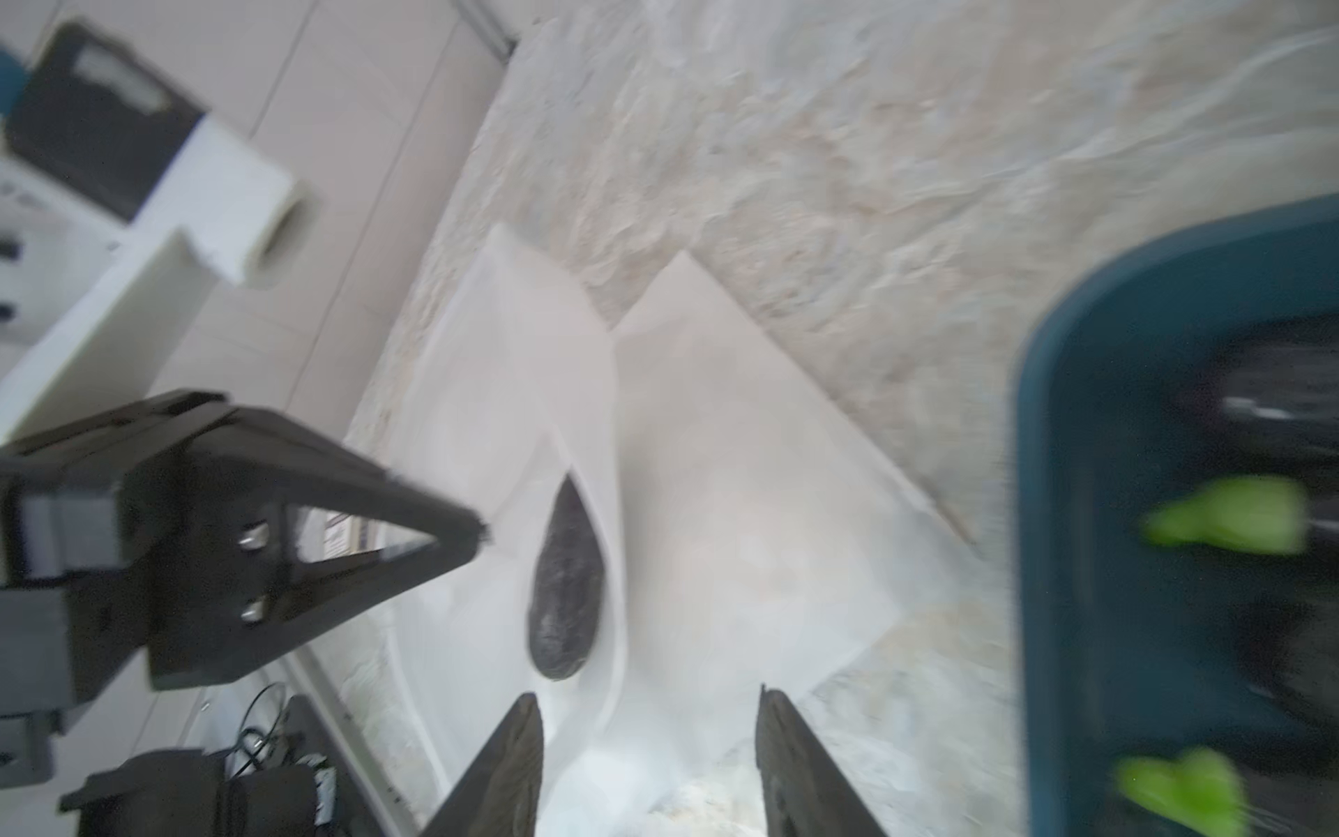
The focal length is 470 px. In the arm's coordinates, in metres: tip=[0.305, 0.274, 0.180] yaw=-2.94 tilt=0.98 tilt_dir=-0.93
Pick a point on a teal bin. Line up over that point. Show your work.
Teal bin: pixel (1132, 672)
Going straight down, the gripper lands at: (837, 678)
Gap right in the image: about 0.105 m
Gap up in the image: about 0.006 m
Image right, in the arm's axes = (cos(yaw), sin(yaw)) = (cos(-2.94), sin(-2.94)) = (-0.980, -0.200)
Image up, in the arm's axes = (-sin(yaw), cos(yaw)) = (0.200, -0.980)
Move = gap right * image right + gap up * image up = 0.105 * (-0.980, -0.200) + 0.006 * (0.200, -0.980) = (-0.102, -0.027) m
New position = tip + move = (0.305, 0.274) + (-0.102, -0.027) = (0.203, 0.247) m
Distance to move = sqrt((-0.102)^2 + (-0.027)^2) = 0.106 m
Already lined up (within 0.02 m)? 0.106 >= 0.02, so no
